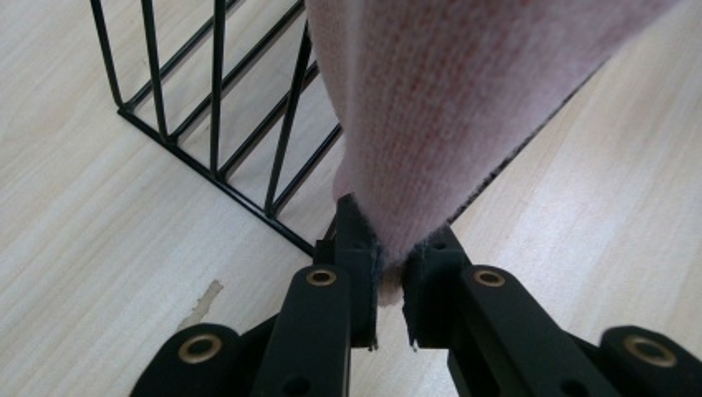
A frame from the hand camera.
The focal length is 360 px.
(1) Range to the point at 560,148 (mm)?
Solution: 192 mm
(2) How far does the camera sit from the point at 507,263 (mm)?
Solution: 176 mm
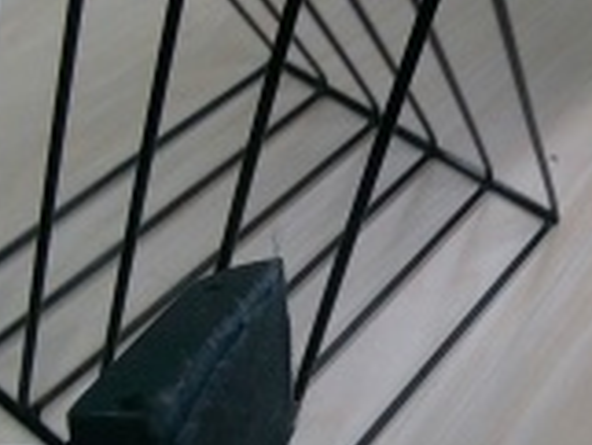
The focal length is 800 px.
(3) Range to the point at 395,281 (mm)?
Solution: 316 mm
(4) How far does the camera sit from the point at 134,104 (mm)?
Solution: 395 mm
